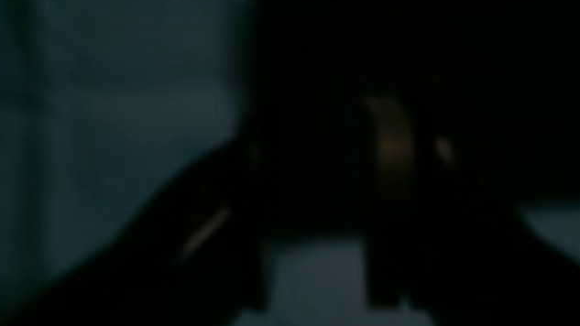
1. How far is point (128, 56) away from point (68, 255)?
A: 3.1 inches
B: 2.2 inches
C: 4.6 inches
A
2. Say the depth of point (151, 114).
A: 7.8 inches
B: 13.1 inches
A
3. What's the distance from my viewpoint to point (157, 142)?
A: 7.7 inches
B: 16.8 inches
A
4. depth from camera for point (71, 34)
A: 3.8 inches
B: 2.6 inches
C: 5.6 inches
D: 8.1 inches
D
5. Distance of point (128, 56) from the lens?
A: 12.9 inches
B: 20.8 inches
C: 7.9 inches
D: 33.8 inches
C
